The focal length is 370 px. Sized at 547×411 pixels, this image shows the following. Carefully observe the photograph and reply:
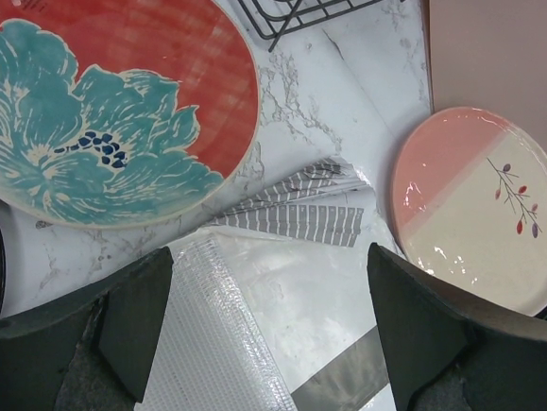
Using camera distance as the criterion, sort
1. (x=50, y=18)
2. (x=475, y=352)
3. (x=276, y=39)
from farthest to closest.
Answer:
(x=276, y=39)
(x=50, y=18)
(x=475, y=352)

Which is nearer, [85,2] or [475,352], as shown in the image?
[475,352]

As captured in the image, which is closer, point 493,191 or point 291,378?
point 291,378

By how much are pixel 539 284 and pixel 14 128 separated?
1.529ft

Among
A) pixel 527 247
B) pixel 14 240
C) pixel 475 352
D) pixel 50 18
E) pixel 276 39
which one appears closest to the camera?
pixel 475 352

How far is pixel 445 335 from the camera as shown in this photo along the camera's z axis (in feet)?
0.269

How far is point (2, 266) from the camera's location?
222 millimetres

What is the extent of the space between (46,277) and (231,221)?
0.131 m

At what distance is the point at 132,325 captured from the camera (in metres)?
0.108

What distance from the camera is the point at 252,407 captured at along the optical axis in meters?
0.254

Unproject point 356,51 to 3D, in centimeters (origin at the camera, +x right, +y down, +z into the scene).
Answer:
(8.2, -15.3, 36.7)

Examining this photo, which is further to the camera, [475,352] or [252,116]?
[252,116]

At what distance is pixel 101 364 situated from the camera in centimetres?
8.8

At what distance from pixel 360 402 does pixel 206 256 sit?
0.163 metres

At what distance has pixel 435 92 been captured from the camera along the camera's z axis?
38.0 centimetres

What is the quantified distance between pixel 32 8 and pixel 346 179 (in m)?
0.270

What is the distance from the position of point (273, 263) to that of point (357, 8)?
10.94 inches

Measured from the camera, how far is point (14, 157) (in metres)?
0.242

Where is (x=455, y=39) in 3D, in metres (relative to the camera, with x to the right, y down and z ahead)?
(0.199, -0.181, 0.402)

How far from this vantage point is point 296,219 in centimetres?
28.0

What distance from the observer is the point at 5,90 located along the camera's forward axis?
0.833ft

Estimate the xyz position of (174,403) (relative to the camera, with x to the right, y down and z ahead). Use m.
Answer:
(-0.066, 0.131, 0.241)

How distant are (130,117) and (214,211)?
9.5cm
